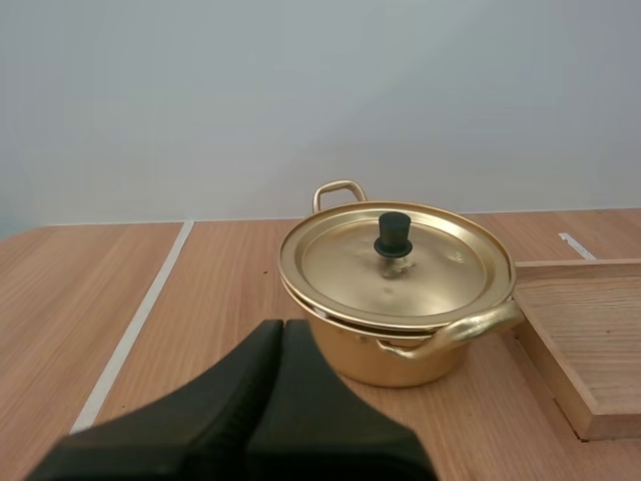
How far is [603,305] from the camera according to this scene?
1.091ft

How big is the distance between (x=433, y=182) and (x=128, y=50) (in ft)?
1.200

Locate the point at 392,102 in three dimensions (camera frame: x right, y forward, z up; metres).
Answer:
(0.073, 0.430, 0.146)

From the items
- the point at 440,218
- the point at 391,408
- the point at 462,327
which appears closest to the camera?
the point at 462,327

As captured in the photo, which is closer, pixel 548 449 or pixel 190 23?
pixel 548 449

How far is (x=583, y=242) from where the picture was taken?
1.439ft

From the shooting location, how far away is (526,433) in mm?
242

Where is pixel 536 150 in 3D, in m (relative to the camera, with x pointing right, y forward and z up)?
(0.253, 0.466, 0.101)

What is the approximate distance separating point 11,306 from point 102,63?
0.830 ft

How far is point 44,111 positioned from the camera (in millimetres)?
420

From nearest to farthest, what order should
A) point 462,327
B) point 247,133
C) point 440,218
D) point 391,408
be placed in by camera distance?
point 462,327 → point 391,408 → point 440,218 → point 247,133

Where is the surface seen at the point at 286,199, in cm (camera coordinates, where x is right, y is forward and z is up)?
(-4.8, 48.8, 4.3)

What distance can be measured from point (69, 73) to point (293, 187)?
264 millimetres

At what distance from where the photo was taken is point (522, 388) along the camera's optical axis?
27.1 cm

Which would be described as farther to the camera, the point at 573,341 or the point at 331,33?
the point at 331,33

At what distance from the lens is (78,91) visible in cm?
41.1

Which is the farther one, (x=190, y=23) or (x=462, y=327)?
(x=190, y=23)

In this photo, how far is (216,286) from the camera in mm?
380

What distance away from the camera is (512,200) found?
0.499 m

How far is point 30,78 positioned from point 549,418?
0.553 meters

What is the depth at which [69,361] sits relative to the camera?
299 millimetres

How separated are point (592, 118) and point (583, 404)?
1.161ft

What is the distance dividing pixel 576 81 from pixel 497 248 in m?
0.264
